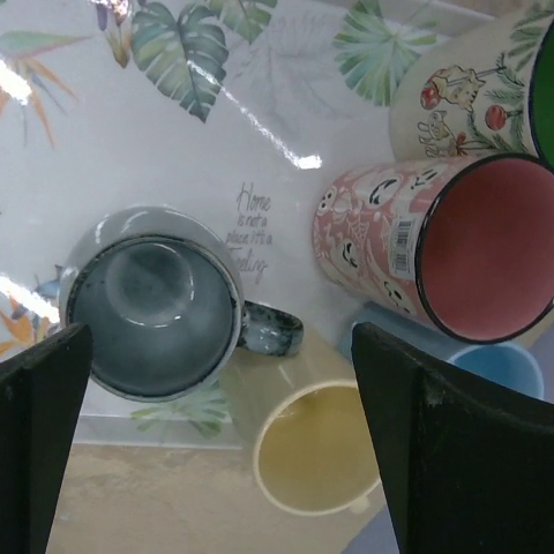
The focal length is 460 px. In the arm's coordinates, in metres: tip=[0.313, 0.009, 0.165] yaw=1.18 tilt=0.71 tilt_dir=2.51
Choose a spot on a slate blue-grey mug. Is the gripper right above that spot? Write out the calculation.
Slate blue-grey mug: pixel (151, 279)
Where the gripper would land: (178, 264)
Gap right in the image: about -0.016 m
Gap up in the image: about -0.010 m
Image right, in the arm's axes = (cos(yaw), sin(yaw)) = (cos(1.18), sin(1.18)) = (0.381, 0.925)
Image up, in the arm's axes = (-sin(yaw), cos(yaw)) = (-0.925, 0.381)
Move = gap right * image right + gap up * image up = -0.016 * (0.381, 0.925) + (-0.010) * (-0.925, 0.381) = (0.003, -0.019) m
Goal = tip + move = (0.313, 0.009) + (0.003, -0.019) = (0.316, -0.010) m
Distance to move = sqrt(0.003^2 + (-0.019)^2) = 0.019 m
Lined up (within 0.02 m)? 0.019 < 0.02, so yes
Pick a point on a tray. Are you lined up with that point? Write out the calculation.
Tray: pixel (21, 120)
Where the gripper would land: (178, 264)
Gap right in the image: about -0.087 m
Gap up in the image: about 0.084 m
Image right, in the arm's axes = (cos(yaw), sin(yaw)) = (cos(1.18), sin(1.18)) = (0.381, 0.925)
Image up, in the arm's axes = (-sin(yaw), cos(yaw)) = (-0.925, 0.381)
Move = gap right * image right + gap up * image up = -0.087 * (0.381, 0.925) + 0.084 * (-0.925, 0.381) = (-0.111, -0.048) m
Goal = tip + move = (0.313, 0.009) + (-0.111, -0.048) = (0.202, -0.039) m
Distance to move = sqrt((-0.111)^2 + (-0.048)^2) = 0.121 m
Lined up (within 0.02 m)? 0.121 >= 0.02, so no
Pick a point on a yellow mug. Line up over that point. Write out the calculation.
Yellow mug: pixel (326, 473)
Where the gripper would land: (178, 264)
Gap right in the image: about 0.078 m
Gap up in the image: about -0.119 m
Image right, in the arm's axes = (cos(yaw), sin(yaw)) = (cos(1.18), sin(1.18)) = (0.381, 0.925)
Image up, in the arm's axes = (-sin(yaw), cos(yaw)) = (-0.925, 0.381)
Move = gap right * image right + gap up * image up = 0.078 * (0.381, 0.925) + (-0.119) * (-0.925, 0.381) = (0.140, 0.027) m
Goal = tip + move = (0.313, 0.009) + (0.140, 0.027) = (0.453, 0.036) m
Distance to move = sqrt(0.140^2 + 0.027^2) = 0.143 m
Lined up already (within 0.02 m)? 0.143 >= 0.02, so no
